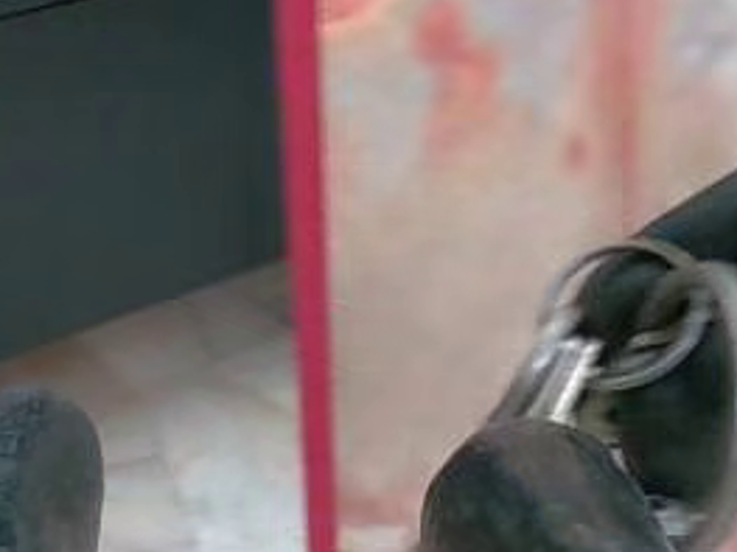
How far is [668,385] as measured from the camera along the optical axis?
0.383 feet

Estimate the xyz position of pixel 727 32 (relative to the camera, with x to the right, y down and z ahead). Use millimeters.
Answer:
(123, -83, 433)

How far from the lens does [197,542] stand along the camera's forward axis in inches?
45.07

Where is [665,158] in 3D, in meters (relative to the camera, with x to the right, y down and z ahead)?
(0.105, -0.041, 0.440)

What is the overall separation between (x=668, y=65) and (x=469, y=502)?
35.2 centimetres

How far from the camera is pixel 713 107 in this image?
447 millimetres

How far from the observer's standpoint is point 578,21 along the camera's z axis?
1.238 feet

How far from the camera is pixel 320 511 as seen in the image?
39.5 centimetres

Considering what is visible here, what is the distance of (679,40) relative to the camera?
0.417m

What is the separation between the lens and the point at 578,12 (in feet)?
1.232

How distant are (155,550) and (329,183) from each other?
880 millimetres

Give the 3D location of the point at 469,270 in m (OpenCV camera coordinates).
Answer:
(0.032, -0.001, 0.391)

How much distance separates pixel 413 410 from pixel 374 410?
2.0cm

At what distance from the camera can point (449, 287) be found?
0.388 meters

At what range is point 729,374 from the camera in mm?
112
